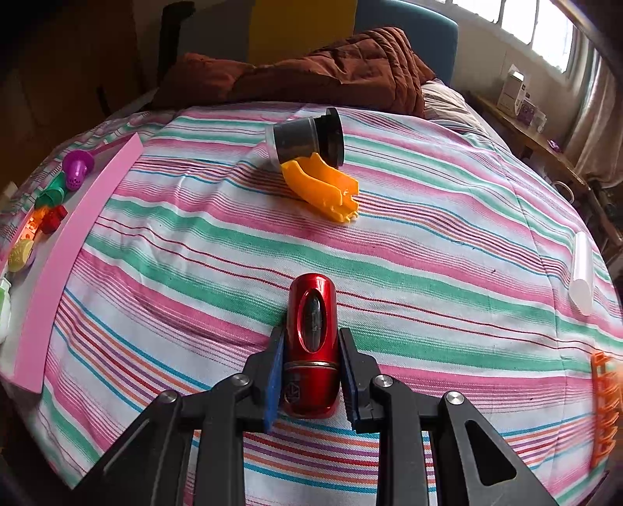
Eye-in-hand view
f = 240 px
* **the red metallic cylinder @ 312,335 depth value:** 0.10 metres
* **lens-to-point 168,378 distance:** 0.10 metres
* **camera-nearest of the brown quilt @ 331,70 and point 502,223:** Point 502,223
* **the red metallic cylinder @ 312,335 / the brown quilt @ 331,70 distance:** 0.40 metres
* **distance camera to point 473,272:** 0.16 metres
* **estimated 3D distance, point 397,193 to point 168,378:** 0.22 metres
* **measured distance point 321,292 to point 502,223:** 0.22 metres
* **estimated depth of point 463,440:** 0.04 metres
